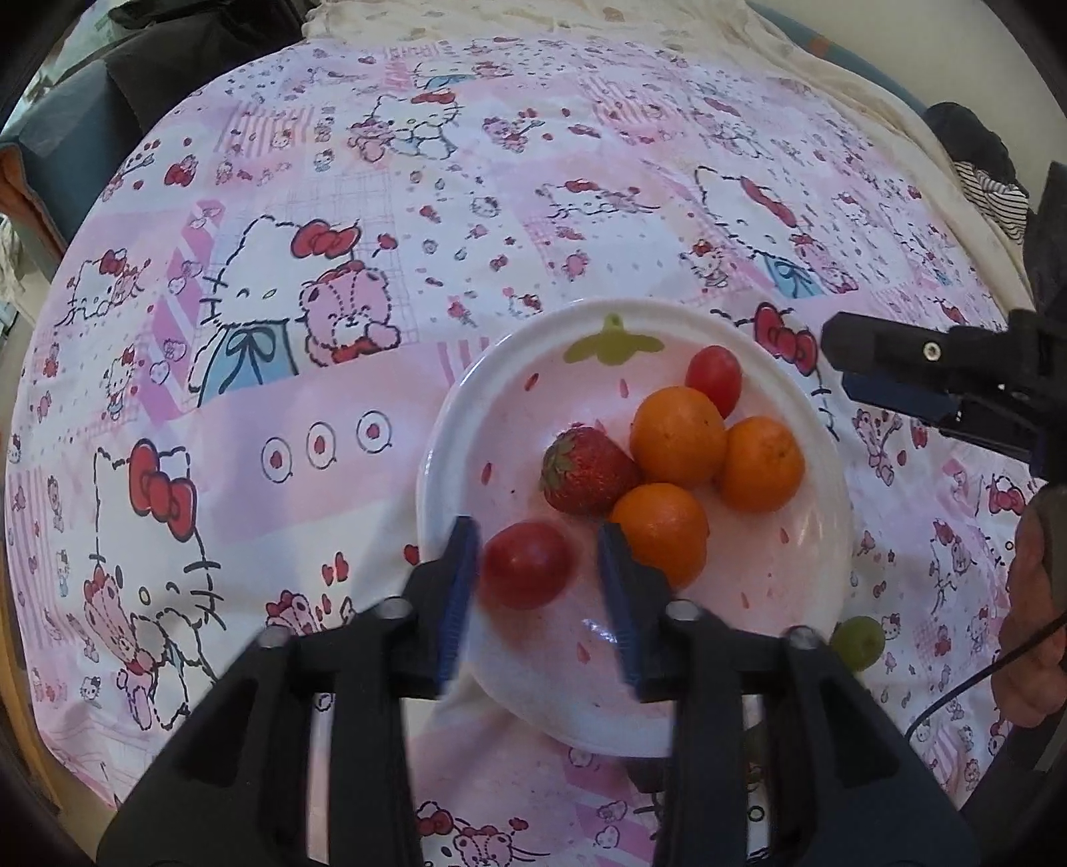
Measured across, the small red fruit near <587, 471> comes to 3.4 centimetres.
